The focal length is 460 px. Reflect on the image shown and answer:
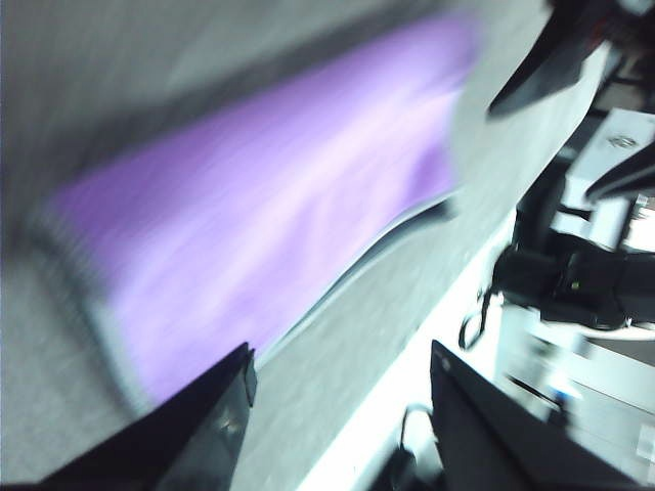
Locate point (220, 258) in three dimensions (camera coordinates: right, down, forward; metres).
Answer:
(-0.042, 0.005, 0.163)

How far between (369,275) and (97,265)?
0.673ft

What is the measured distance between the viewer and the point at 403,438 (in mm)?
481

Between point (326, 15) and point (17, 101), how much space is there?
0.118 m

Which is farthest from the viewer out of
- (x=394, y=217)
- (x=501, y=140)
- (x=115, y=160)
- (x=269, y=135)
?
(x=501, y=140)

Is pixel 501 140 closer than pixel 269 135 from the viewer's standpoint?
No

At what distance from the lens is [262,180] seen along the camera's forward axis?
0.531ft

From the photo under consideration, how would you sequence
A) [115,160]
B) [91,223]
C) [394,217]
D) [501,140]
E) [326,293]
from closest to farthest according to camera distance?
1. [91,223]
2. [115,160]
3. [326,293]
4. [394,217]
5. [501,140]

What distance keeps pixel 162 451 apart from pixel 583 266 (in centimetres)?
58.0

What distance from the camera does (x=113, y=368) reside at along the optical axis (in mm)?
150

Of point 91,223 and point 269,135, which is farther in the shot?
point 269,135

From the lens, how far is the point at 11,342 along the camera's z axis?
12.9 cm

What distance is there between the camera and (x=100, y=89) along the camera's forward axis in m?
0.125

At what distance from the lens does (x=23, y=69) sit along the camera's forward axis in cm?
10.9

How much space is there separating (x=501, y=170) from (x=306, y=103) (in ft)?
1.172

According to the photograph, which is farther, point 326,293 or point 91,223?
point 326,293

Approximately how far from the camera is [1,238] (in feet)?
0.389

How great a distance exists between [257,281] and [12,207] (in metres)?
0.091

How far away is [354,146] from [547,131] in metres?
0.456

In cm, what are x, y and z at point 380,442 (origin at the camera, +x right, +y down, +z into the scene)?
(3.6, 18.2, 43.0)

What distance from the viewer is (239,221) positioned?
0.162m

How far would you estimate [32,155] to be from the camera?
0.385ft

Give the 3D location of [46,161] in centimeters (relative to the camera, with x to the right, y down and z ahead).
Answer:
(-7.6, -2.2, 12.0)
